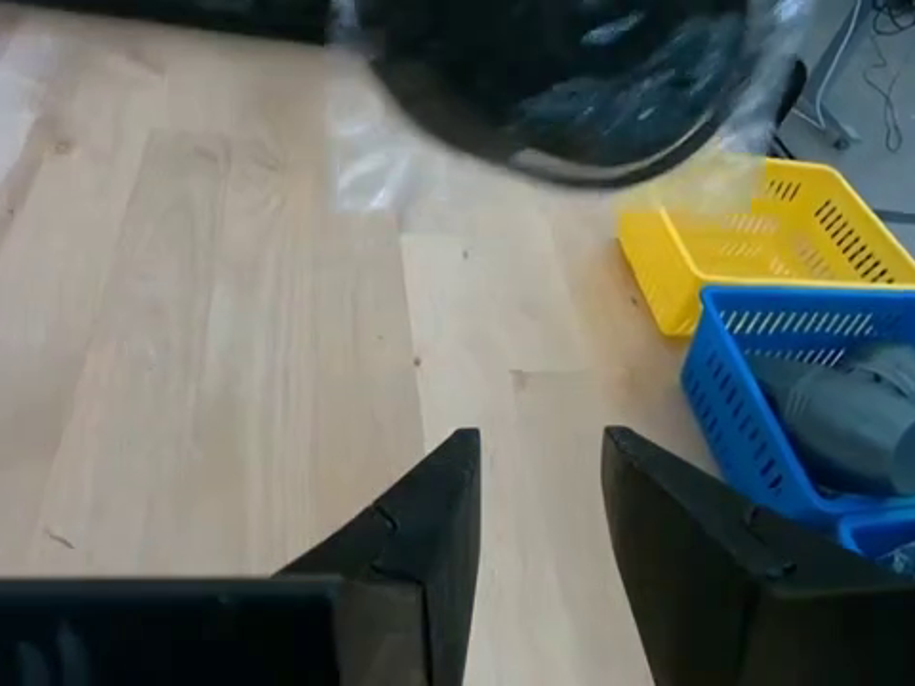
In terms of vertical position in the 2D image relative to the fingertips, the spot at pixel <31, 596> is further down.
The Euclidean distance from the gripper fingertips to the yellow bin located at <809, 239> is 36.8 cm.
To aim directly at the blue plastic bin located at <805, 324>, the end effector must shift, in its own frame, down.
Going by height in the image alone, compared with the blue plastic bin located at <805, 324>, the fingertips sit lower.
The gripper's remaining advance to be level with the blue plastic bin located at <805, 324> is 20.2 cm.
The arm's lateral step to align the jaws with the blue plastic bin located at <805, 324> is 15.6 cm to the right.
